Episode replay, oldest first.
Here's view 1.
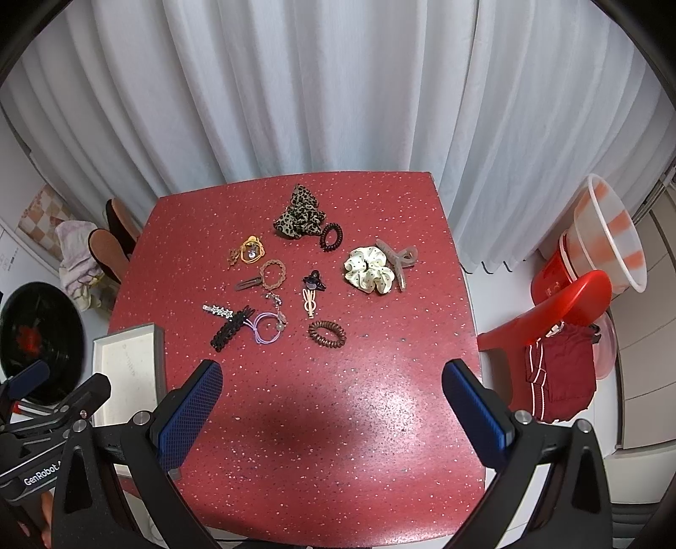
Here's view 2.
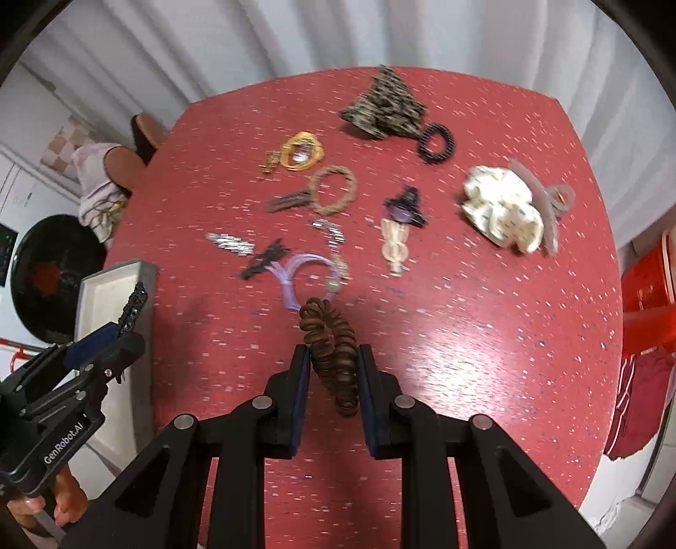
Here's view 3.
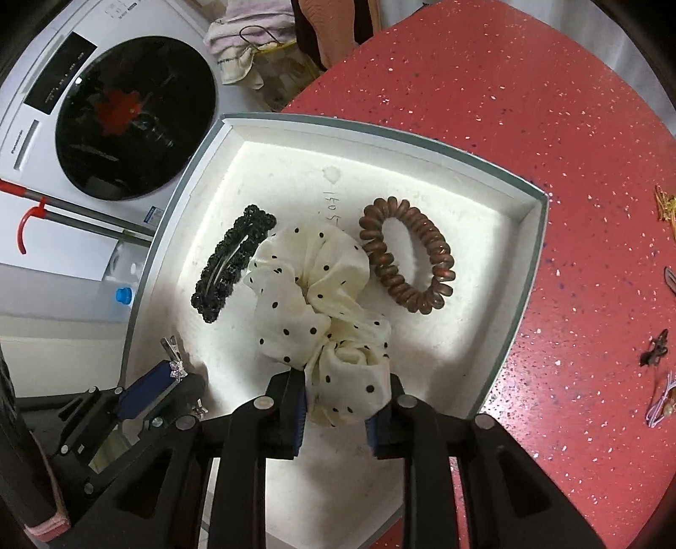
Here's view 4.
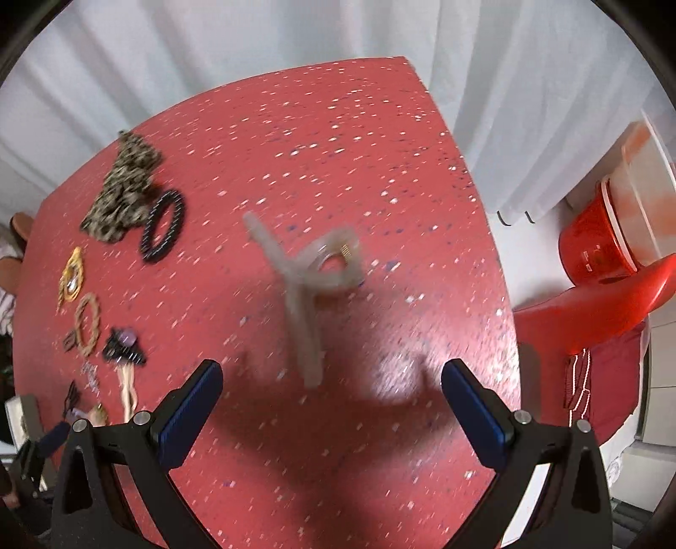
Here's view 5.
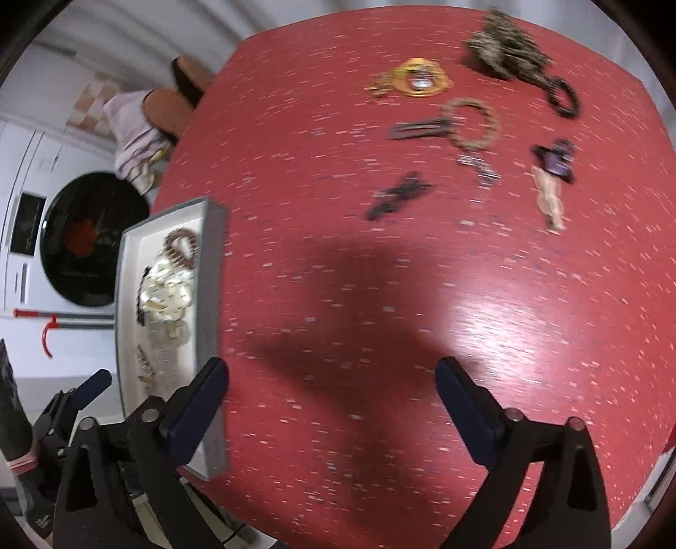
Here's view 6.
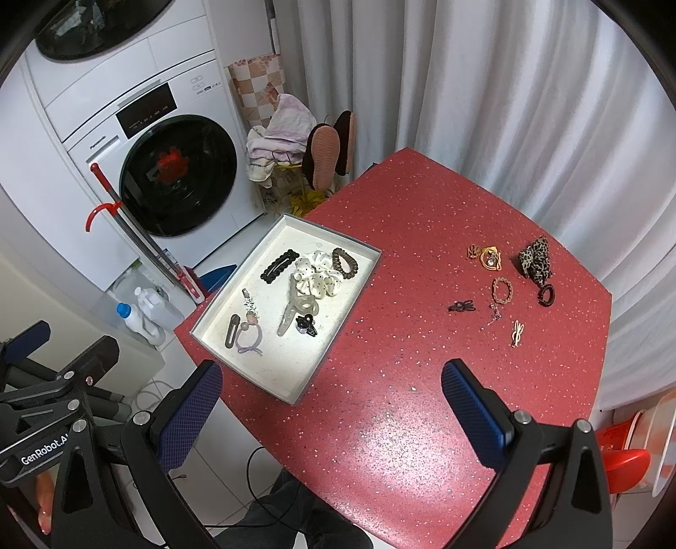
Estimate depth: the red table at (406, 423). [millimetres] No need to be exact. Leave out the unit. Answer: 340
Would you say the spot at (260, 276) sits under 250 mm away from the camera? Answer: nope
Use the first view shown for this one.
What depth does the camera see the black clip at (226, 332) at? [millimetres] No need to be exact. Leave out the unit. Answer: 416
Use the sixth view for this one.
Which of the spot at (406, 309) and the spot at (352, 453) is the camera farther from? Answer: spot at (406, 309)
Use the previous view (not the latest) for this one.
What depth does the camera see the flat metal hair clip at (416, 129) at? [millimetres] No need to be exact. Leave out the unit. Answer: 184
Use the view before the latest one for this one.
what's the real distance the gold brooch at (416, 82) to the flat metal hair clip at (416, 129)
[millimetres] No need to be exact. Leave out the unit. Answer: 62
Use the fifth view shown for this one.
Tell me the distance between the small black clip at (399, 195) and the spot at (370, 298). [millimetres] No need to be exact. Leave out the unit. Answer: 81
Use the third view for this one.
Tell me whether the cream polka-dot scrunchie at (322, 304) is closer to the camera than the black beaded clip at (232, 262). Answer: yep
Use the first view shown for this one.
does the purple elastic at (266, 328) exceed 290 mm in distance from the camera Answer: yep
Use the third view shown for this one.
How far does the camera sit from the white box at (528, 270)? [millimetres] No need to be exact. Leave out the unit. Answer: 90
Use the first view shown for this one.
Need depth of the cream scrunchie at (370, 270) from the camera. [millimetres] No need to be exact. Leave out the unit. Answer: 402
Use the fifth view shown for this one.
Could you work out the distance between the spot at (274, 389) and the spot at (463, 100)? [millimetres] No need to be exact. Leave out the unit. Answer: 308
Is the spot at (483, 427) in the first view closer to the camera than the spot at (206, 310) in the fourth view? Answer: yep
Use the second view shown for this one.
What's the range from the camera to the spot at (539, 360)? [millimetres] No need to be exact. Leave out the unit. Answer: 170
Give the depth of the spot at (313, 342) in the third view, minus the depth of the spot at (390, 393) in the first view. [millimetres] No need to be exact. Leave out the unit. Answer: -270
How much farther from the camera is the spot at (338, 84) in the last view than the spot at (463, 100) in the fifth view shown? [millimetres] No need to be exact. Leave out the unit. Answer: 545
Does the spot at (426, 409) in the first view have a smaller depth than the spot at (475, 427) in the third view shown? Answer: nope
